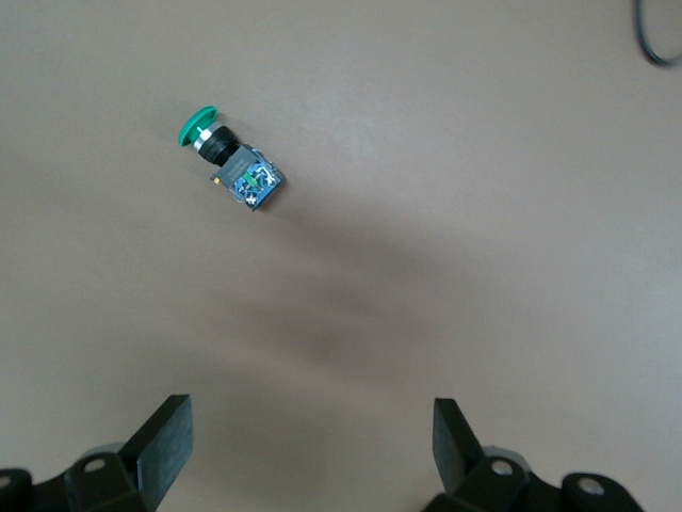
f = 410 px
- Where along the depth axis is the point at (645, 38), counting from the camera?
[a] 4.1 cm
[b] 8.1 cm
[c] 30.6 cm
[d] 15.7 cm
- [c] 30.6 cm
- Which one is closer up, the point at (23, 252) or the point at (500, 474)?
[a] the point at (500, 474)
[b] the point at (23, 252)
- [a] the point at (500, 474)
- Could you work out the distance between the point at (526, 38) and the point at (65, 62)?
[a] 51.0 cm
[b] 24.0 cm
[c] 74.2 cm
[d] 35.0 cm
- [d] 35.0 cm
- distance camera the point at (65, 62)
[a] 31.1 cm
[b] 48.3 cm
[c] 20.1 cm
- [a] 31.1 cm
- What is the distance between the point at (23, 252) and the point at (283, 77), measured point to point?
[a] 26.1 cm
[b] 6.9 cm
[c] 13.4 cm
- [a] 26.1 cm
